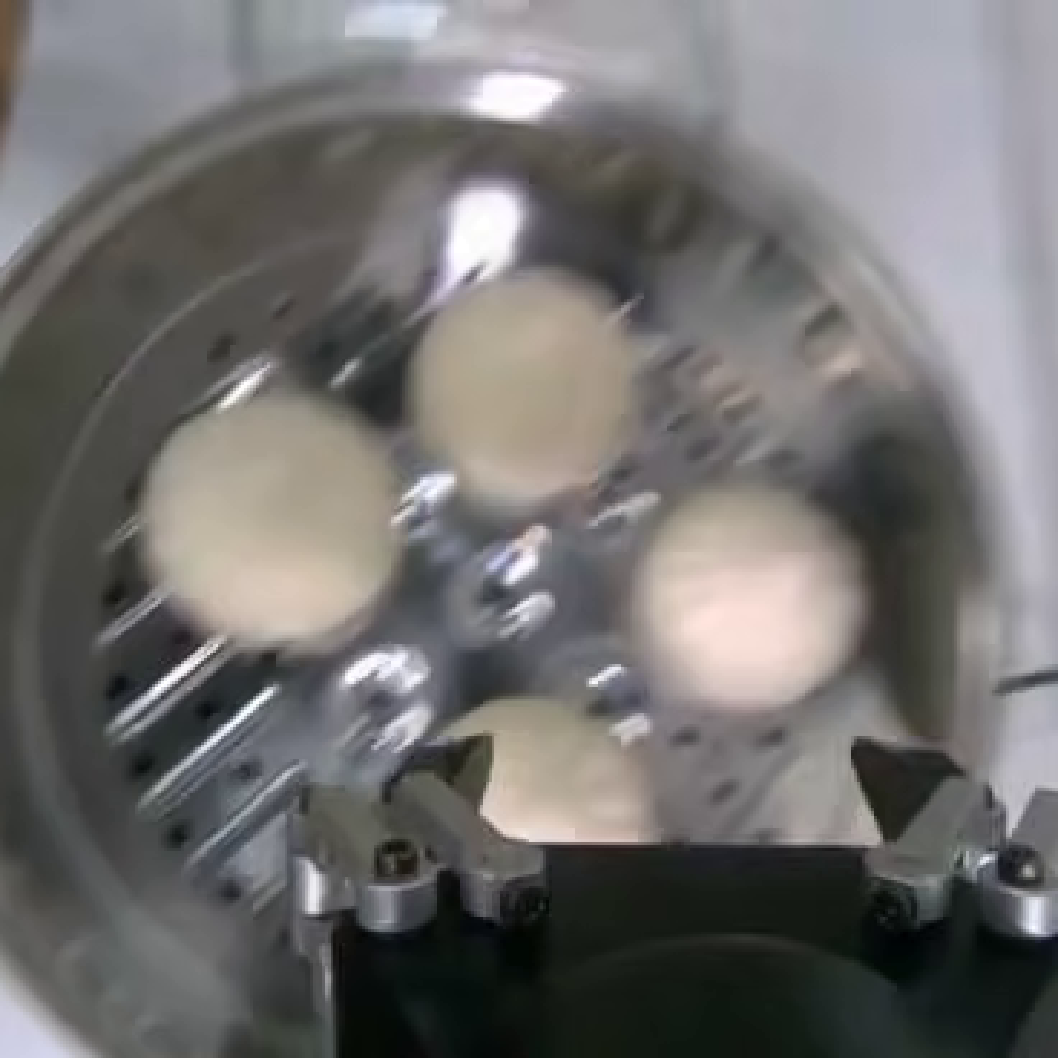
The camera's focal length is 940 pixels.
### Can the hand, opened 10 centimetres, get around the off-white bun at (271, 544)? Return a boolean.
True

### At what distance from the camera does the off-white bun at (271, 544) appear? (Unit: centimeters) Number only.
28.1

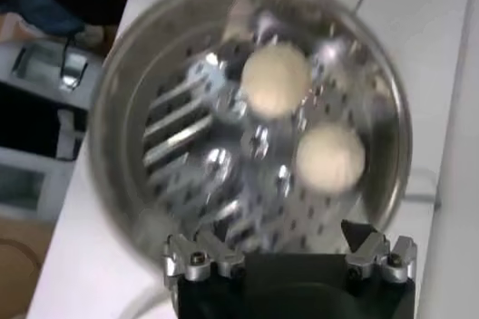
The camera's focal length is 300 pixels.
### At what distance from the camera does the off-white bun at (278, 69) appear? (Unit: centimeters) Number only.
30.8

